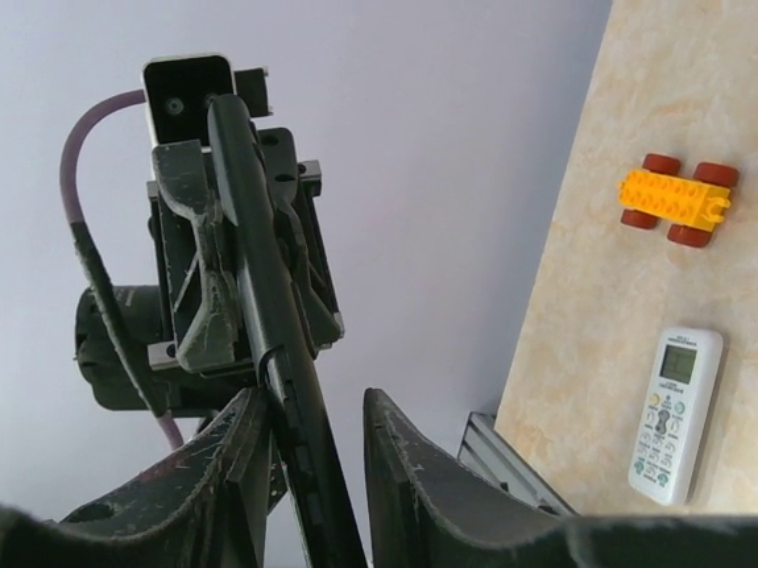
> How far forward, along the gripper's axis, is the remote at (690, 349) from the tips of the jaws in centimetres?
16.6
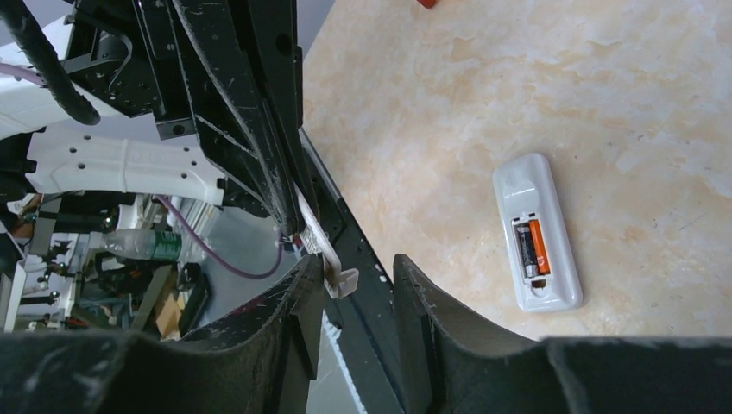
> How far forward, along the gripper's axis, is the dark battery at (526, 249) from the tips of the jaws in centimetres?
9.2
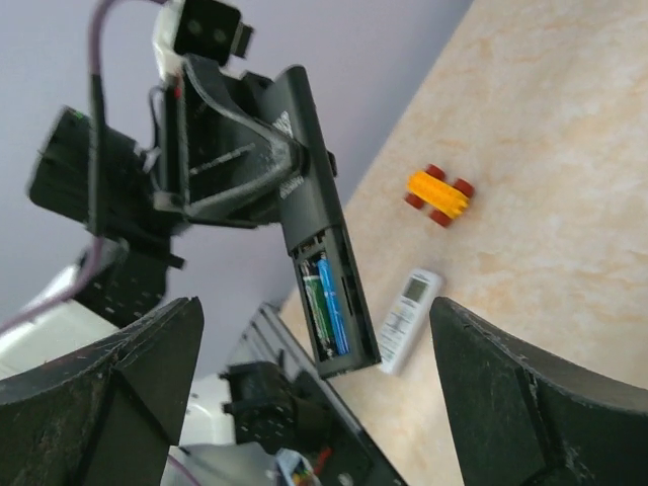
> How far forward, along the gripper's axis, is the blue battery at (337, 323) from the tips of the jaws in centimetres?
1.5
